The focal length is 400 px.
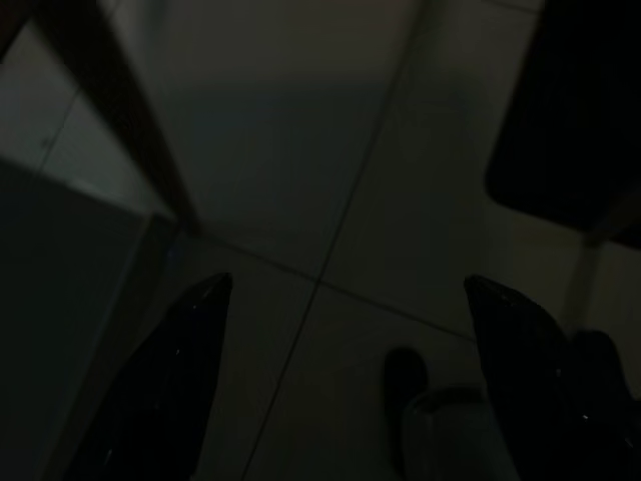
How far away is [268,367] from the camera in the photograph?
663 millimetres

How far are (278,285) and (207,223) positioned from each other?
167mm

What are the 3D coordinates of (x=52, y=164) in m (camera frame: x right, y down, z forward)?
(-0.533, -0.152, 0.769)

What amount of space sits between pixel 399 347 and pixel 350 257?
168 millimetres

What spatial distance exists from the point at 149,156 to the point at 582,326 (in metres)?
0.68

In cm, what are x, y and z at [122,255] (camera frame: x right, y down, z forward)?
(-30.9, 1.9, 60.5)

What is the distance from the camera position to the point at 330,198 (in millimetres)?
695

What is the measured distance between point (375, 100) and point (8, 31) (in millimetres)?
759

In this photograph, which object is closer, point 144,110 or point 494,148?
point 144,110

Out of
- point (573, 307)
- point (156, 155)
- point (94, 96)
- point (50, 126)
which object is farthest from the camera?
point (50, 126)

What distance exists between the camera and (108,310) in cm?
61.4

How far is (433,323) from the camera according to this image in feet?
2.14

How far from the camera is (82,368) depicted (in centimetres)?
60.7

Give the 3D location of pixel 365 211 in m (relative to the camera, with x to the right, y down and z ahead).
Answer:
(0.069, -0.052, 0.688)

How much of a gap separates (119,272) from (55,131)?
0.38 m

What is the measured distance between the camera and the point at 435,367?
644 mm

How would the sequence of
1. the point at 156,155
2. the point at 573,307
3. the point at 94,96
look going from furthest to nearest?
the point at 573,307, the point at 156,155, the point at 94,96

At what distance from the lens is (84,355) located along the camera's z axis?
604 millimetres

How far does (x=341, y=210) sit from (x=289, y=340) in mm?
235

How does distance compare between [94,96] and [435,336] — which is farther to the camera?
[435,336]

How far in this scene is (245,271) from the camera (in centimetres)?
68.9

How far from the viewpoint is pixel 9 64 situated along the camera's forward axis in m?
0.81
